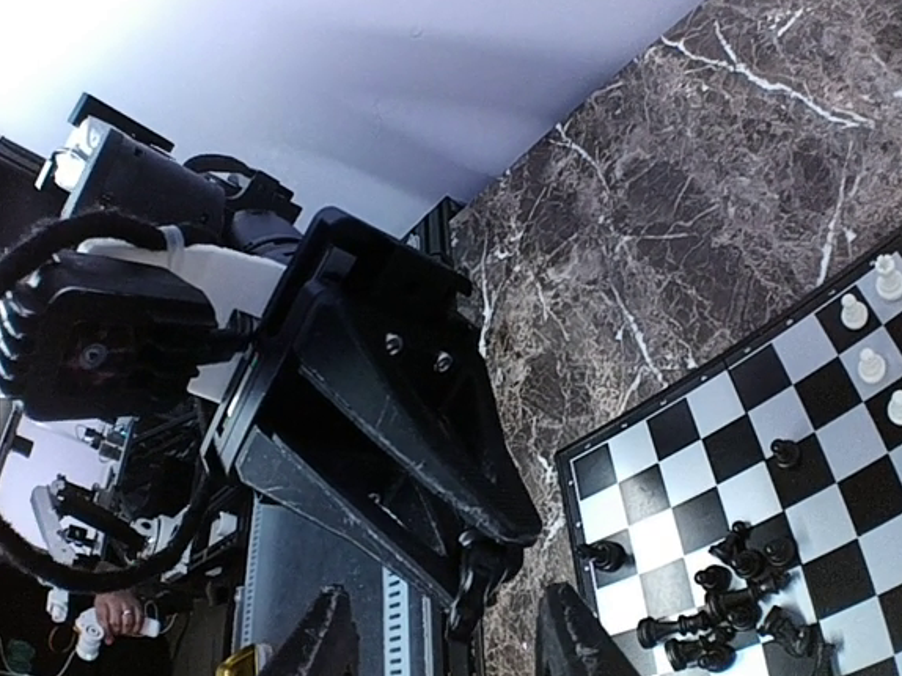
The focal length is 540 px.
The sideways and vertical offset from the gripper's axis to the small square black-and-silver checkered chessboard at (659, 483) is 130 millimeters to the right and 125 millimeters down.
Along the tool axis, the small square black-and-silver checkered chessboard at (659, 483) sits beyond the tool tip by 174 millimeters.
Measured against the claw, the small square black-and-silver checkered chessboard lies right.
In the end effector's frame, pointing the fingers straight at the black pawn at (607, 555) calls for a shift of 98 millimeters to the right and 162 millimeters down.
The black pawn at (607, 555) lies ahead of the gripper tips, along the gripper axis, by 151 millimeters.
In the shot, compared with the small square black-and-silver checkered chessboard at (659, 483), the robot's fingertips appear lower.
